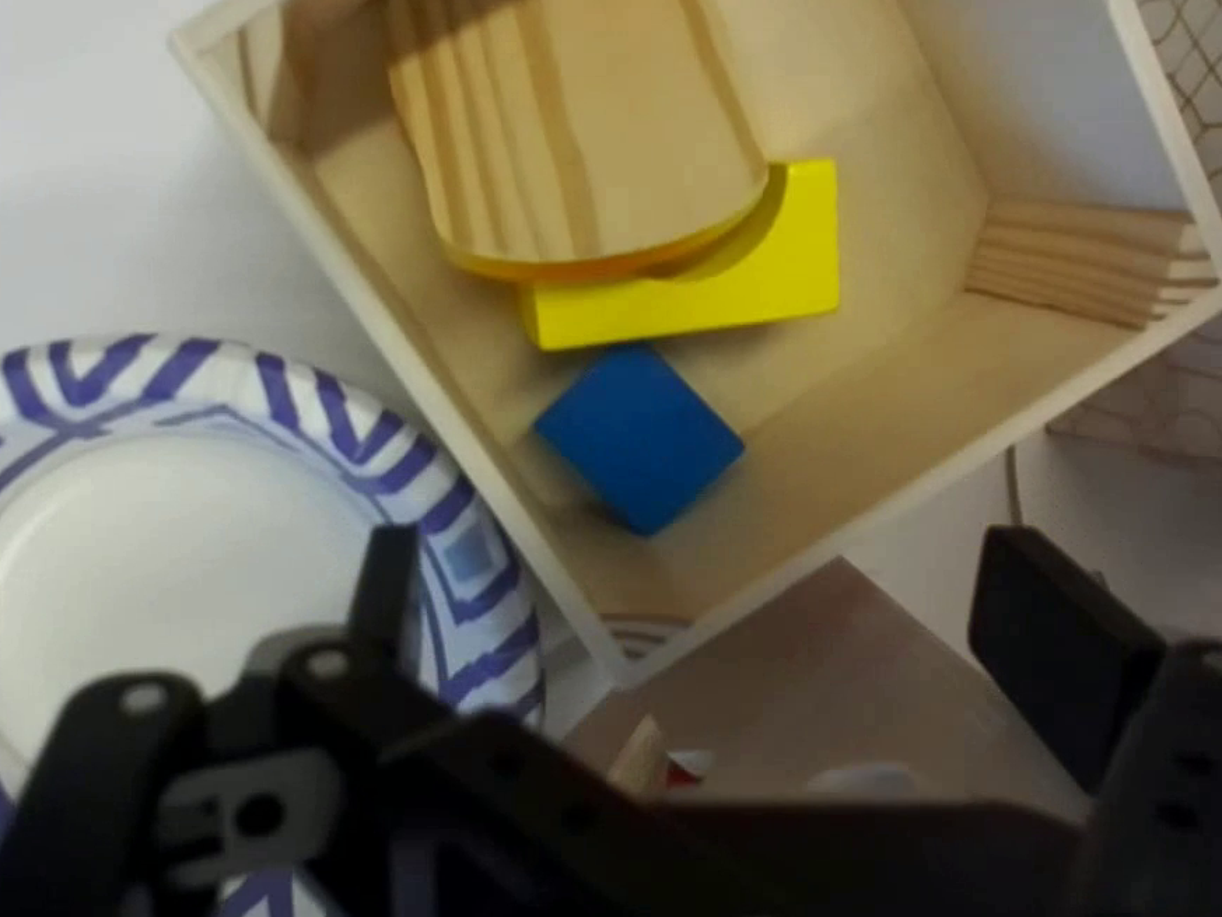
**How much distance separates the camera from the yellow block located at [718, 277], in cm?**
19.7

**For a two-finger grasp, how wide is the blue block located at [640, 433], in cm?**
3.5

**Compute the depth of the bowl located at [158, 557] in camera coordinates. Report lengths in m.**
0.221

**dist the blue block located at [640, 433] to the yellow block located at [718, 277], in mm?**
34

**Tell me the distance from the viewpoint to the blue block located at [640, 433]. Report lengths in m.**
0.206

